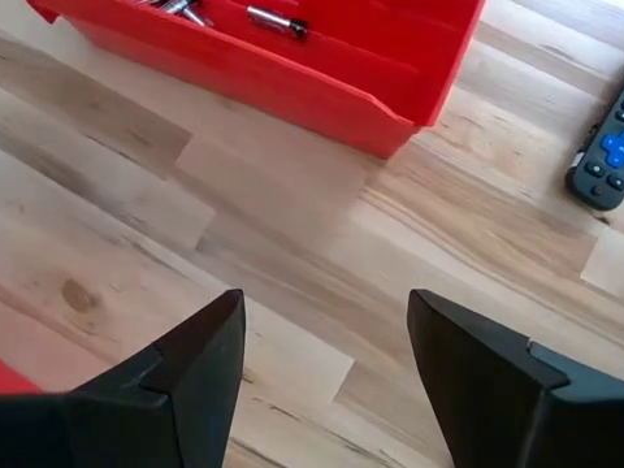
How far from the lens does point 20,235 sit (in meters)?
0.318

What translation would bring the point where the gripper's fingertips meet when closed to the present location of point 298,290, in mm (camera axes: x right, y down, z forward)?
(-16, 23, 202)

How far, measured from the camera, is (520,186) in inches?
12.73

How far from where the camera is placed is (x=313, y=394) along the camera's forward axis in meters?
0.300

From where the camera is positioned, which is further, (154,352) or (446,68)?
(446,68)

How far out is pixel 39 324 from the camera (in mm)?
308

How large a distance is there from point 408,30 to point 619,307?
0.248 metres

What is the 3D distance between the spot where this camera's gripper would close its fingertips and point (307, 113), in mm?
209

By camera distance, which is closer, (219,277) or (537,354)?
(537,354)

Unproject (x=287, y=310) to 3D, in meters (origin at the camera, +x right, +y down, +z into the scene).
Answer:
(-0.018, 0.056, 0.309)

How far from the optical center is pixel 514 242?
0.317 meters

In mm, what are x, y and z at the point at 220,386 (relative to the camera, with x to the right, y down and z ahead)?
(-17, 29, 78)

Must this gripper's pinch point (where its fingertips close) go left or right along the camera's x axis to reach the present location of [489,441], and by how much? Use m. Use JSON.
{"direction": "right", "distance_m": 0.024}

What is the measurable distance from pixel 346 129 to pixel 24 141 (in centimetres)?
26.0

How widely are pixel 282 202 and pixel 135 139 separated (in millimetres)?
129

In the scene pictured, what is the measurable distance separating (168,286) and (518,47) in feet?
1.084

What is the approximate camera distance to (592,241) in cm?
31.6

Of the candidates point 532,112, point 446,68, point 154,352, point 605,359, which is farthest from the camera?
point 532,112

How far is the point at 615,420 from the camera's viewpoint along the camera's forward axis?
0.161 ft

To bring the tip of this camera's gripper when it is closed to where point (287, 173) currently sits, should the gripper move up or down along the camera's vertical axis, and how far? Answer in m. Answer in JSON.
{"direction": "up", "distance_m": 0.065}

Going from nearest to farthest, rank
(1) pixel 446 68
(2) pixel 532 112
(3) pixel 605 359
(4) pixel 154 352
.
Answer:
(4) pixel 154 352 < (1) pixel 446 68 < (3) pixel 605 359 < (2) pixel 532 112

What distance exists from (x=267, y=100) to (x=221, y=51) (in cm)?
6.2

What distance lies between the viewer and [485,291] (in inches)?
12.25

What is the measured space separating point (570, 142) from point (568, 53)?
0.240 feet

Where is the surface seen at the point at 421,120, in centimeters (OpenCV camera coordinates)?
(6.4, -6.7, 25.1)

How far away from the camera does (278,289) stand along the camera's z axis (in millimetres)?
312

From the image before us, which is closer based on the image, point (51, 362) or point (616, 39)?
point (51, 362)
